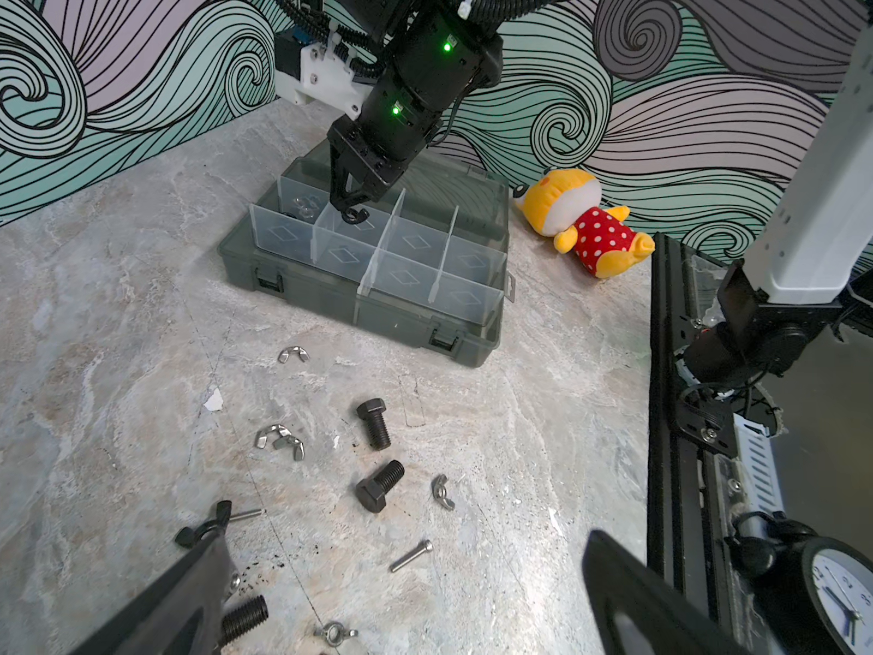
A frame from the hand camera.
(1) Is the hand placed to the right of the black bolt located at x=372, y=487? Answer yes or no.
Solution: Yes
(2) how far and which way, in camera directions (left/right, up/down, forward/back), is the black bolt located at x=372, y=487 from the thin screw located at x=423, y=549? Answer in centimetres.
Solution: left by 4.0 / up by 4.5 / forward by 0.1
